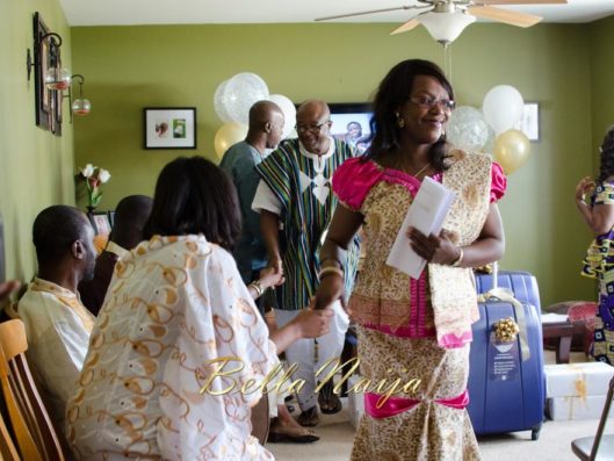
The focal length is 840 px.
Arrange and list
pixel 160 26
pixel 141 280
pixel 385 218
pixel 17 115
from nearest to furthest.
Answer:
1. pixel 141 280
2. pixel 385 218
3. pixel 17 115
4. pixel 160 26

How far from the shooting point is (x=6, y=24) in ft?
10.1

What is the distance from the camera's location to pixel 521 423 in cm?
368

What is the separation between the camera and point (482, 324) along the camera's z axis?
357 centimetres

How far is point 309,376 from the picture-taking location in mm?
4008

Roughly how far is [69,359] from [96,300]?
995 mm

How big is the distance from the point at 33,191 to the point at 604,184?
2.91m

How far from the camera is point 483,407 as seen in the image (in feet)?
11.8

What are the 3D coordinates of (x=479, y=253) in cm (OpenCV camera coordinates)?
(44, 6, 215)

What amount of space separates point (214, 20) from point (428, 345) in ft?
16.9

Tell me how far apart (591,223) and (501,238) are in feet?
8.32

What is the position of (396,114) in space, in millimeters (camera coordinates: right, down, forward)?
(237, -307, 2227)

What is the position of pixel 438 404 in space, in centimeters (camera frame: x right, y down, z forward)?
(33, 44, 213)

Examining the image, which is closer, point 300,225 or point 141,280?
point 141,280

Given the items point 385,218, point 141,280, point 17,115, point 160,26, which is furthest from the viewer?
point 160,26

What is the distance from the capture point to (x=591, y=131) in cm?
728

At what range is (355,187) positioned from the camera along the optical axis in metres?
2.21

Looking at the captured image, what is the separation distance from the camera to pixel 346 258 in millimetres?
3773

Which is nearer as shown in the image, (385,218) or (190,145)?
(385,218)

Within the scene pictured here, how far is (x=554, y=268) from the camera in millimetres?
7251

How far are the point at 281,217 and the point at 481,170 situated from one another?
1.77 metres

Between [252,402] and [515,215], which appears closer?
[252,402]

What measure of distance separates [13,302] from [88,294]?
0.44 m
